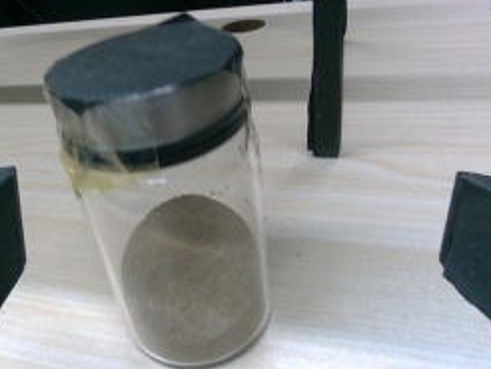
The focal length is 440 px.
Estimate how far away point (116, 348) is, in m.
0.165
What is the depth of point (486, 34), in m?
0.358
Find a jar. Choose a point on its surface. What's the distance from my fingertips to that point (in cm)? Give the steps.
Where the fingertips would meet: pixel (225, 178), depth ≈ 11.2 cm
Jar: pixel (146, 92), depth ≈ 9.8 cm
Ahead = object depth - fingertip depth = 9.8 - 11.2 = -1.4 cm
Right of the fingertips ≈ -1.9 cm
Down from the fingertips ≈ -2.0 cm
Distance = √(ahead² + right² + down²) = √((-1.4)² + (-1.9)² + (-2.0)²) = 3.1 cm
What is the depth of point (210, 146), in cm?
10.9
